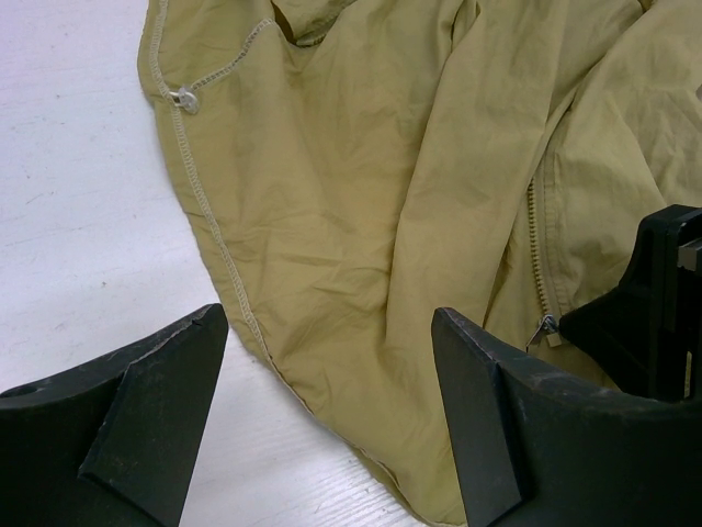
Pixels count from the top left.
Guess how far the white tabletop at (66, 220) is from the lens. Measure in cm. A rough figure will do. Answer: 26 centimetres
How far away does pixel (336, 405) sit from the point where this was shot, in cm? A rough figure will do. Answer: 24 centimetres
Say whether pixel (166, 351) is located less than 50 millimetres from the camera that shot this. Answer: no
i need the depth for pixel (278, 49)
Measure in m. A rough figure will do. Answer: 0.27 metres
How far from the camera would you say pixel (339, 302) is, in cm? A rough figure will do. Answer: 25 centimetres
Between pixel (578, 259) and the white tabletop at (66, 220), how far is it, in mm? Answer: 324 millimetres
